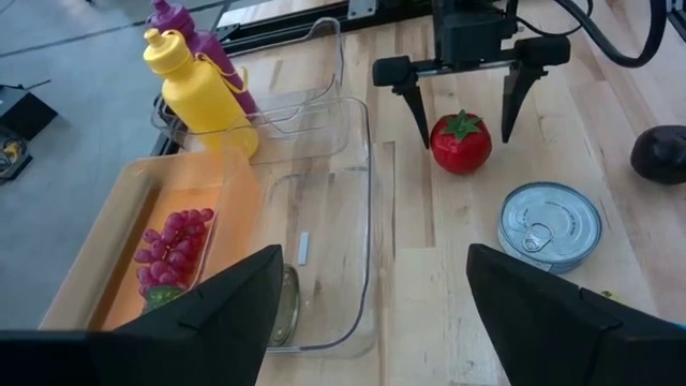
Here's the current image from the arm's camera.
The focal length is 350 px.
**Question:** Determine if the end effector, advanced 10cm along its pointing direction, would still be short of the fruit at <461, 137>.
**Answer:** Yes.

**Question:** quick check: the can at <549, 224> left or right of the tool tip
**Answer:** Right, that's it.

**Question:** Please say whether the fruit at <461, 137> lies to the right of the robot's hand.
**Answer:** Yes.

